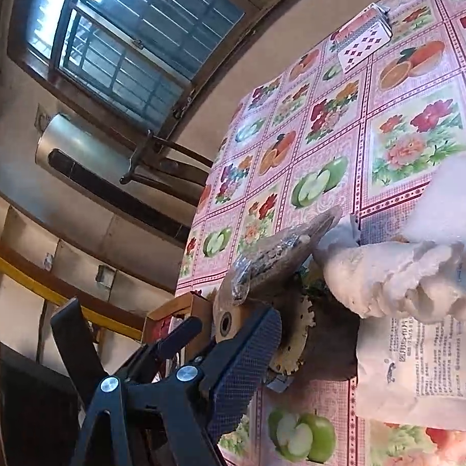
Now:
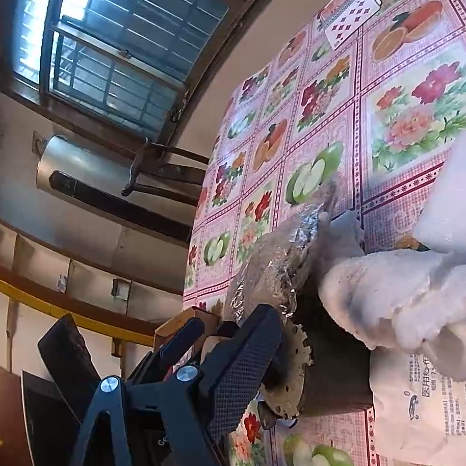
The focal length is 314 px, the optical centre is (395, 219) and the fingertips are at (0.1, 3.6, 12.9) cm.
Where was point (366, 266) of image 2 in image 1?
[364, 251]
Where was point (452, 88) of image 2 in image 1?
[444, 121]
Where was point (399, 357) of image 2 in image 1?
[383, 331]
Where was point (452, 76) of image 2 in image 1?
[445, 111]
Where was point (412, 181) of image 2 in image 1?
[404, 194]
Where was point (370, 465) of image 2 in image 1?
[349, 430]
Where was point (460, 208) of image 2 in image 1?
[439, 217]
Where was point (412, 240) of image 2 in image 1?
[401, 238]
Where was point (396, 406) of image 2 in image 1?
[376, 372]
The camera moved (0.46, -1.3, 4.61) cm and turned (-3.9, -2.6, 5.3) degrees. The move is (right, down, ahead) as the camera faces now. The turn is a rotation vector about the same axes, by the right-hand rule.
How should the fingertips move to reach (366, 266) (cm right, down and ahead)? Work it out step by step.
In image 1: (364, 251)
Lens distortion: small
Without the rotation = (364, 251) rotated by (3.9, 2.6, -5.3) degrees = (381, 232)
Disparity in y = 232 - 266 = -34 px
Pixels from centre = 232 - 219 = 13 px
Depth = (focal length * move down - pixels from centre * move ahead) / disparity = (314 * (-1.3) - 13 * 4.61) / (-34) = (-408.2 - 59.93) / (-34) = -468.13 / (-34) = 13.8 cm
Right of the camera = (x - centre x) * depth / focal length = (366 - 395) * 13.8 / 314 = -1.3 cm
Down from the camera = (y - centre y) * depth / focal length = (266 - 219) * 13.8 / 314 = 2.1 cm
Offset = (right, down, depth) - fingertips = (-1.3, 2.1, 13.8) - (0.1, 3.6, 12.9) = (-1.4, -1.5, 0.9) cm
Between the fingers? maybe
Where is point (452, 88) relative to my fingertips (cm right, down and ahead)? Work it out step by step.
In image 1: (444, 121)
Lens distortion: too large to triangulate
Depth ≈ 20.6 cm
Right of the camera ≈ 4.1 cm
Down from the camera ≈ -9.3 cm
Offset = (right, down, depth) - fingertips = (4.1, -9.3, 20.6) - (0.1, 3.6, 12.9) = (4.0, -12.9, 7.7) cm
Between the fingers? no
